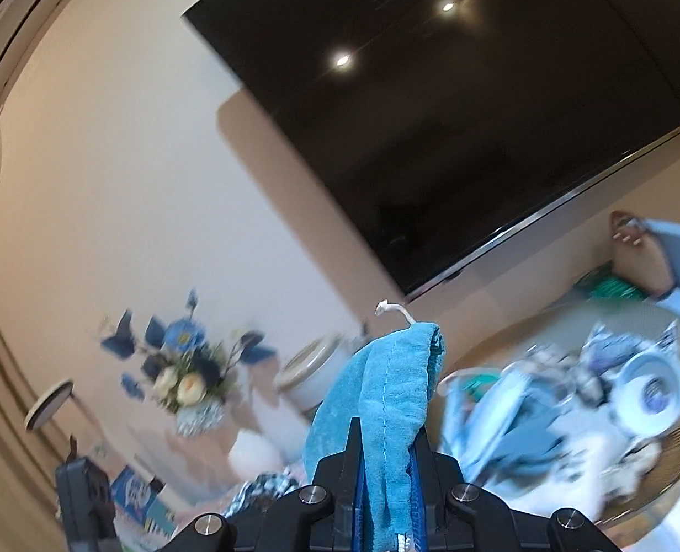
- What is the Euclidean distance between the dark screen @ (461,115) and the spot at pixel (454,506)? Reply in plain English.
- Best guess: 0.387 metres.
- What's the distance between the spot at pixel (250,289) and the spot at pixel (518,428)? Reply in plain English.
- Approximately 0.437 metres.
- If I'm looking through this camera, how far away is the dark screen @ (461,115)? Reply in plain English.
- 0.343 metres.
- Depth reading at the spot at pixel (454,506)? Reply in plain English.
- Roughly 0.060 metres.
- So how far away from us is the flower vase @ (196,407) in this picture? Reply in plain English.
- Depth: 0.483 metres.
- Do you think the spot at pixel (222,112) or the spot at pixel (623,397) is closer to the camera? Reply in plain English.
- The closer one is the spot at pixel (623,397).
